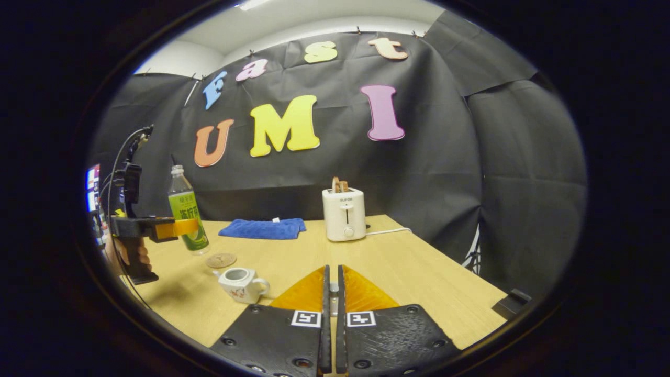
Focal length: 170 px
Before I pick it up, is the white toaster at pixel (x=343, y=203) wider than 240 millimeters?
no
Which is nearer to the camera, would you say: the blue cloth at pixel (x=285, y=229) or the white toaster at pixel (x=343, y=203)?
the white toaster
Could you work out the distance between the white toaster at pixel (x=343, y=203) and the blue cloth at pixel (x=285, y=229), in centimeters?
29.4 centimeters
